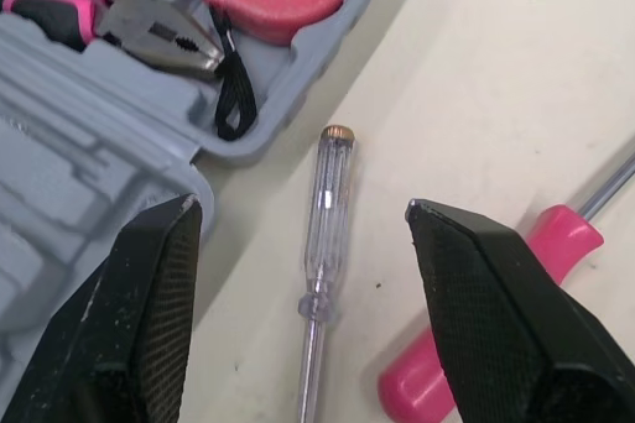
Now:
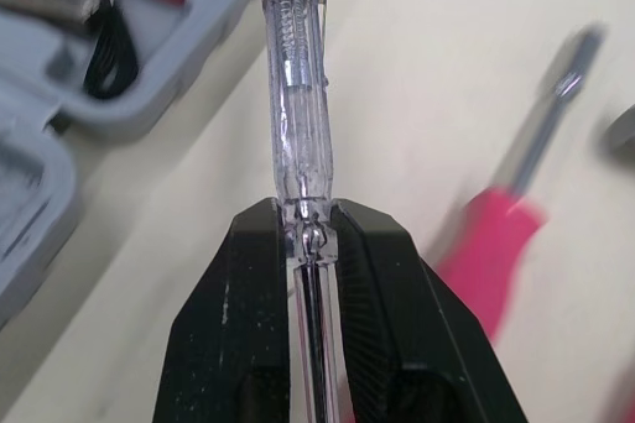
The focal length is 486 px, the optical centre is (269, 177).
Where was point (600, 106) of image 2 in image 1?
out of view
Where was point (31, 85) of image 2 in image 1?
[179, 132]
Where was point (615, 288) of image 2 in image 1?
out of view
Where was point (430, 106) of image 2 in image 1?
[508, 124]
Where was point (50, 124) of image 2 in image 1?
[193, 158]
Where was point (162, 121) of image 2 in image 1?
[275, 148]
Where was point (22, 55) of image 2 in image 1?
[171, 103]
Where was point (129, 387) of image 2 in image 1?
[255, 352]
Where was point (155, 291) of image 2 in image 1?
[272, 283]
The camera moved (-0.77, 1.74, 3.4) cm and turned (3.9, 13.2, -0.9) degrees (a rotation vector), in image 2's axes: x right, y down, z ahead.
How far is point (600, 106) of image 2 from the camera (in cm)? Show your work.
Same point in image 1: out of view, so can't triangulate
Depth by eye ~ 16.6 cm
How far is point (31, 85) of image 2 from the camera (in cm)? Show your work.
Same point in image 1: (179, 132)
Lens distortion: small
Without the rotation = (179, 132) rotated by (-3.9, -13.2, 0.9) degrees = (57, 161)
Shift in y = 161 - 85 = 76 px
Pixels from centre = 161 - 177 = -16 px
Depth = (focal length * move down - pixels from centre * move ahead) / shift = (486 * 1.74 - (-16) * 3.4) / 76 = (845.64 - (-54.4)) / 76 = 900.04 / 76 = 11.8 cm
